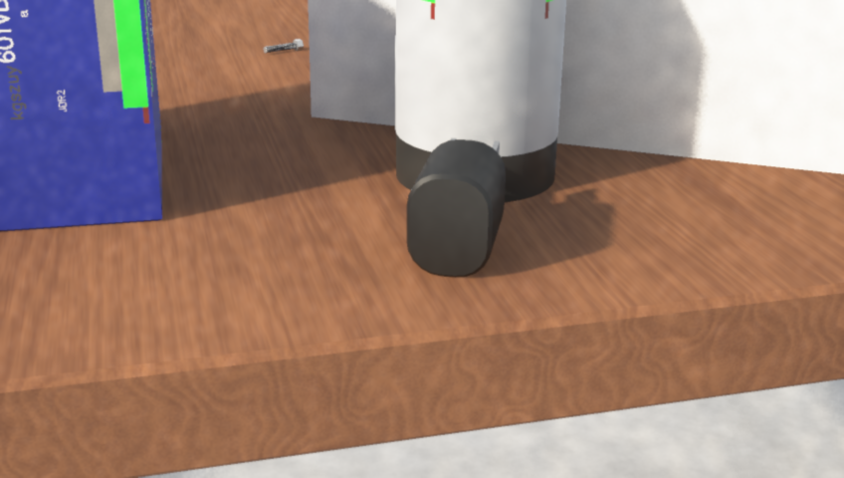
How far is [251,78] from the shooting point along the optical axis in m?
0.466

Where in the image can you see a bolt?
[283, 47]

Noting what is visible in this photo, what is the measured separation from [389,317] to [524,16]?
102 mm

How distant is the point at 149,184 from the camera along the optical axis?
1.054 feet

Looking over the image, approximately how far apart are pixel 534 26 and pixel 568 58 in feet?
0.197

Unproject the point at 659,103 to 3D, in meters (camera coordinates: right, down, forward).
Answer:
(0.080, -0.046, 0.379)

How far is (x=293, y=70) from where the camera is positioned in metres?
0.478

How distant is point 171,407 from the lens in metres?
0.256

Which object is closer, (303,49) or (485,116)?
(485,116)

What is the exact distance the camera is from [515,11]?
0.319 m

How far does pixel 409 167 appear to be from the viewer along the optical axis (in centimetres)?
34.9

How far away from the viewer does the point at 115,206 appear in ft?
1.055

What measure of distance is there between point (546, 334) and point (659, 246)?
58mm

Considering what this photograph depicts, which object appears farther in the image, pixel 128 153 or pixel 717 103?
pixel 717 103

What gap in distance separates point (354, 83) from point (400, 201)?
82 millimetres

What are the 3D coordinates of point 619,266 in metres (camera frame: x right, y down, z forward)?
(0.053, 0.007, 0.302)

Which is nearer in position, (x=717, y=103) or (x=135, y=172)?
(x=135, y=172)

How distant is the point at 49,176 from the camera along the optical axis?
31.4 cm
